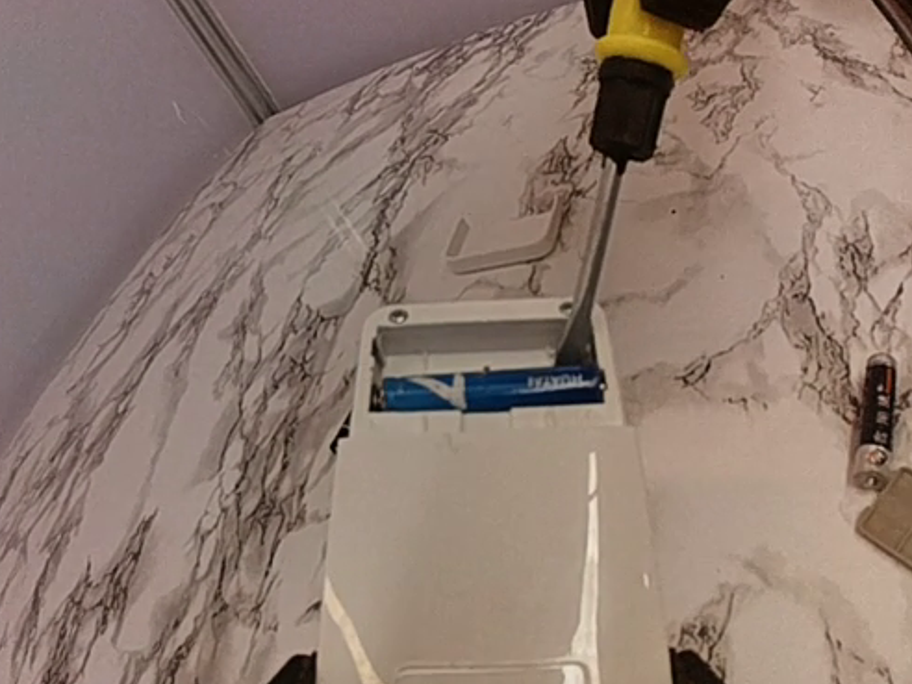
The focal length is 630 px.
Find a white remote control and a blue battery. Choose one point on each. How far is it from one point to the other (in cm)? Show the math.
White remote control: pixel (486, 573), depth ≈ 9.4 cm
Blue battery: pixel (486, 390), depth ≈ 11.9 cm
Gap in the image plane ≈ 2.8 cm
Depth gap = 11.9 - 9.4 = 2.5 cm
Distance = √(gap in the image plane² + depth gap²) = √(2.8² + 2.5²) = 3.8 cm
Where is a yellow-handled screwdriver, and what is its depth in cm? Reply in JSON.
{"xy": [642, 15], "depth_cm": 10.5}
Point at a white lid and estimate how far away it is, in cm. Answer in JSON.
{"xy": [505, 245], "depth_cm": 29.6}
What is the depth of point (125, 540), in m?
0.281
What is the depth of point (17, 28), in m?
0.482
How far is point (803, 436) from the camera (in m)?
0.169
